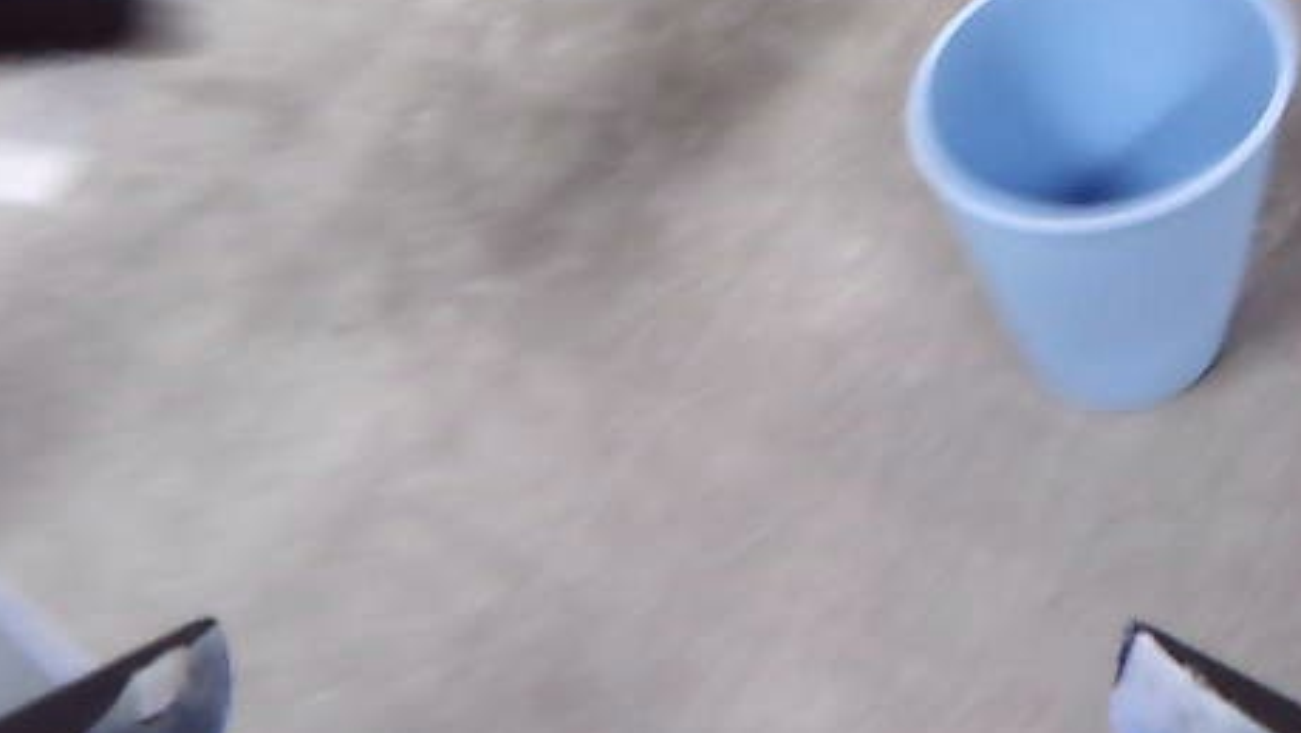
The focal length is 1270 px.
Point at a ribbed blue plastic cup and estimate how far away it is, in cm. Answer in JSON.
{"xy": [1098, 100], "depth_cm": 33.5}
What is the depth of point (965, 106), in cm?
32.0
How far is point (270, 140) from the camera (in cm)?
56.1
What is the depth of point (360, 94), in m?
0.554
